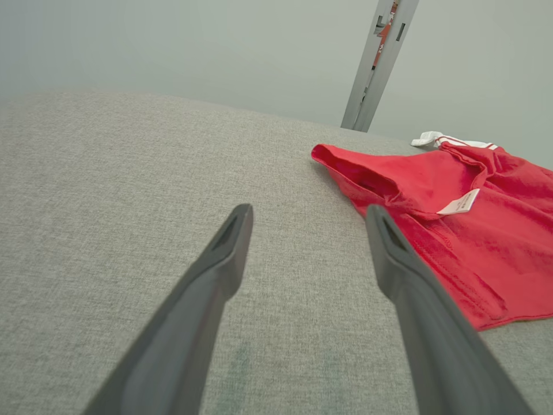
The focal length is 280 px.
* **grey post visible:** Yes
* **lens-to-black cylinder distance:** Not in frame
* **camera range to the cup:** Not in view
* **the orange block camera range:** Not in view
